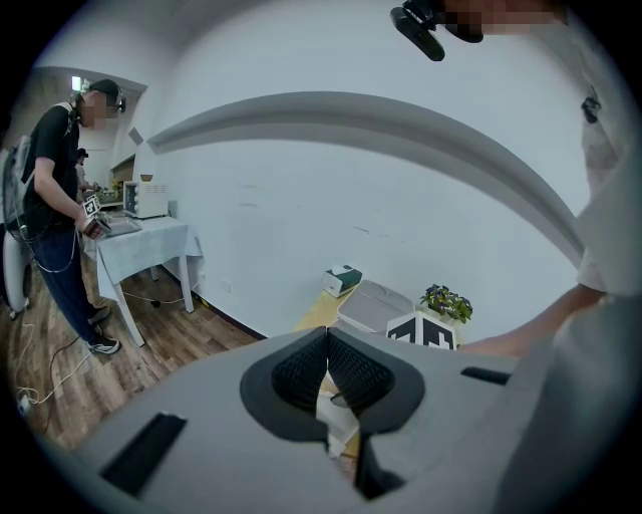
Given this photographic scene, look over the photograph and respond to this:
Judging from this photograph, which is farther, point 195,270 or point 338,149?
point 195,270

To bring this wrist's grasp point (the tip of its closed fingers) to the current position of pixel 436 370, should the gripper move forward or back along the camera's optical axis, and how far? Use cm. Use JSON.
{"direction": "back", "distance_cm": 6.6}

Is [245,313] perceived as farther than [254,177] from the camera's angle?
Yes

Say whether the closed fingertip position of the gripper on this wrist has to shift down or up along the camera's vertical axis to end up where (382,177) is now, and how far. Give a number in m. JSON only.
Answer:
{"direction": "up", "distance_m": 0.373}

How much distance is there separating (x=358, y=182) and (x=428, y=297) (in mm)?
536

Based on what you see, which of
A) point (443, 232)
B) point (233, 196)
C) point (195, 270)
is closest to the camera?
point (443, 232)

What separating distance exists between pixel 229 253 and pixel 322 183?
0.722 meters

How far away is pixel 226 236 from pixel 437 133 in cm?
121.6

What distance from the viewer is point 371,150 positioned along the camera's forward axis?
1.780ft

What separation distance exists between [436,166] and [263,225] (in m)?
0.861

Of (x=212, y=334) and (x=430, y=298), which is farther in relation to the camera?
(x=212, y=334)

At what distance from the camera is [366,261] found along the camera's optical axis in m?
0.666

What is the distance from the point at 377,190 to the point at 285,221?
1.472 feet

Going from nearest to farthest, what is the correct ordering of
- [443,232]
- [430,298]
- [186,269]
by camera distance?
[430,298] → [443,232] → [186,269]

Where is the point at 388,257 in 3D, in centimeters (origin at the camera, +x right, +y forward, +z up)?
(29.2, 63.5, -1.2)

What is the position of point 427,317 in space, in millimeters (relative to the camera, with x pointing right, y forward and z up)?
(117, 141, -70)

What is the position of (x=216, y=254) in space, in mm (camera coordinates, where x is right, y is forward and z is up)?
(-738, 927, 2)

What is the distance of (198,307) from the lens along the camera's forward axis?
41.80 inches

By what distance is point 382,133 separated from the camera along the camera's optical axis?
0.509 m

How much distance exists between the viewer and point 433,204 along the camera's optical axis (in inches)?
20.77

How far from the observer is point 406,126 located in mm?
471

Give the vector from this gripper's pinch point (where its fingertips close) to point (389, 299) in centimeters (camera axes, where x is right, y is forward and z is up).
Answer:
(20.2, 32.9, -8.7)

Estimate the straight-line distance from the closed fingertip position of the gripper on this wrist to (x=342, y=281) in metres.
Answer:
0.412

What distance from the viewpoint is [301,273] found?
77.1cm

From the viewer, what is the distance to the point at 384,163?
1.783ft

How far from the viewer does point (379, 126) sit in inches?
19.85

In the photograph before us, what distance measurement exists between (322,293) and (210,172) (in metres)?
1.035
